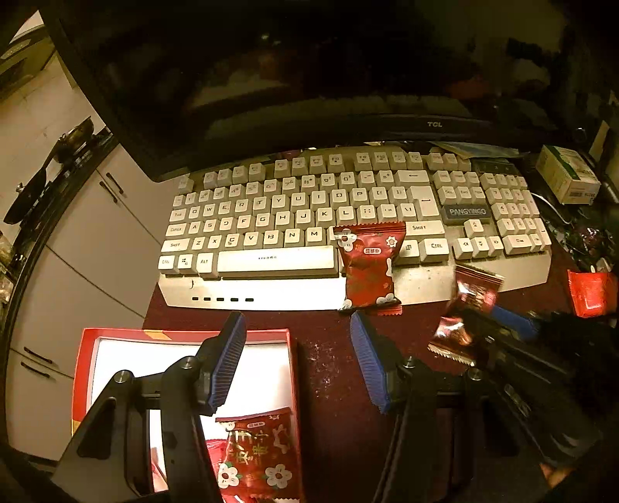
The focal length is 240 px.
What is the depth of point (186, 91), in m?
0.171
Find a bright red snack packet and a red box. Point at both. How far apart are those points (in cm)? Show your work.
Bright red snack packet: at (368, 266), depth ≈ 16.2 cm
Red box: at (182, 334), depth ≈ 17.2 cm
Difference across the image ≈ 15.5 cm
Depth difference = 17.2 − 16.2 = 1.0 cm
Total distance = √(difference across the image² + depth difference²) = √(15.5² + 1.0²) = 15.5 cm
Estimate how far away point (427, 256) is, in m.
0.174
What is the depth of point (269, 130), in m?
0.221
